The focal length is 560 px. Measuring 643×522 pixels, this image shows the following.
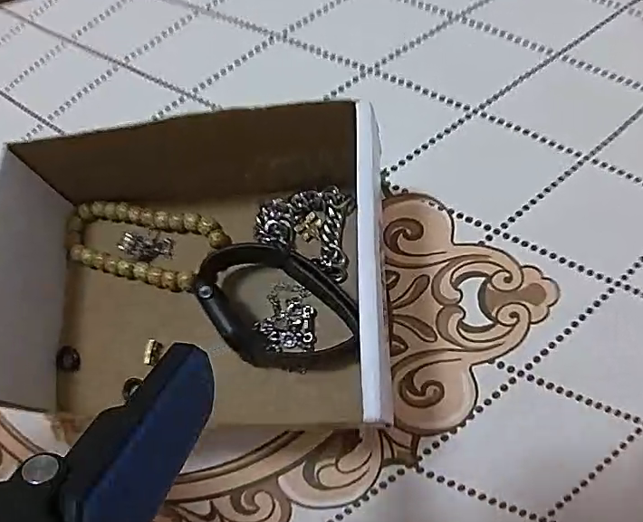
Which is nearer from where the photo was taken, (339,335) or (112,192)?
(339,335)

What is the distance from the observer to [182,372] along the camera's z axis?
104mm

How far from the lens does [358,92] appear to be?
0.286 m

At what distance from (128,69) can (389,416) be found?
0.261 meters

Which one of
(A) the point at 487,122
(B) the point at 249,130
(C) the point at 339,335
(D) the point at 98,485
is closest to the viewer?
(D) the point at 98,485

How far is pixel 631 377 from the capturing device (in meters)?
0.216

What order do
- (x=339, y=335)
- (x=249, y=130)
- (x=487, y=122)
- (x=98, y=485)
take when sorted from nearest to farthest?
1. (x=98, y=485)
2. (x=249, y=130)
3. (x=339, y=335)
4. (x=487, y=122)

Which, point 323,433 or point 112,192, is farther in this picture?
point 112,192

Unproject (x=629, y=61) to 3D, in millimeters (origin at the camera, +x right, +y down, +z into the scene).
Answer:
(170, -110, 263)

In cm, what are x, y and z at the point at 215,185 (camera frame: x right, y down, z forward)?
(-5.2, -3.5, 26.3)

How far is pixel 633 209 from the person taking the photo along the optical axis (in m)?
0.239

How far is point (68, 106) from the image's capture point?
323 mm

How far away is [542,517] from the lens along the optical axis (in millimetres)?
207

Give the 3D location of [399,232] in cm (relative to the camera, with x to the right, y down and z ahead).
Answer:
(3.6, -1.3, 25.8)

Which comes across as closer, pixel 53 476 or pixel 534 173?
pixel 53 476

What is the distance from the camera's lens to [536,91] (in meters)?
0.268

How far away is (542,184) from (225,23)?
0.212m

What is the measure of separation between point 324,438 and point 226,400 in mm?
47

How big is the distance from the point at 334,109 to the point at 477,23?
0.139 metres

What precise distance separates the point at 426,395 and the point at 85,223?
0.197 meters

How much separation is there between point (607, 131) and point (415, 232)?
0.376 feet

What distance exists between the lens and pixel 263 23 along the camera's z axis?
0.314 meters

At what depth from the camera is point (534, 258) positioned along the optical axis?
0.242 metres
